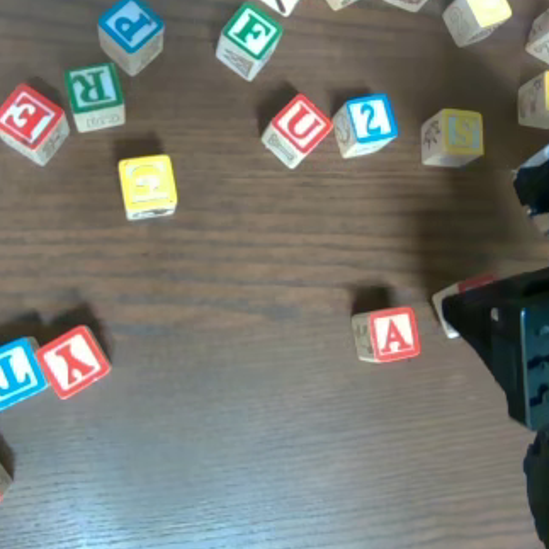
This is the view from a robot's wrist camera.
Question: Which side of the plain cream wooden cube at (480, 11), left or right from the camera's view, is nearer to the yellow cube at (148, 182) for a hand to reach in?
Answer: Left.

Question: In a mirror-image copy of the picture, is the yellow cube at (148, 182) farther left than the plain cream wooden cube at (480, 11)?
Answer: No.

